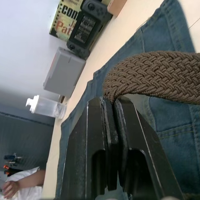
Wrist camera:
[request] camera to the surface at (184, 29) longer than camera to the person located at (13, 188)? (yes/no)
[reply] no
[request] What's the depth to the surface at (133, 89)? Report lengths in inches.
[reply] From the viewpoint of this photo, the surface at (133, 89) is 3.3 in away.
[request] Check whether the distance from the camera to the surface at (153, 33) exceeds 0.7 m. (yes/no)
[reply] no
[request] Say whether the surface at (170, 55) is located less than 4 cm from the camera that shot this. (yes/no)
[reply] no
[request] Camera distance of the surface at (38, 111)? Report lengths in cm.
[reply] Along the camera's viewing axis, the surface at (38, 111) is 69.3 cm out.
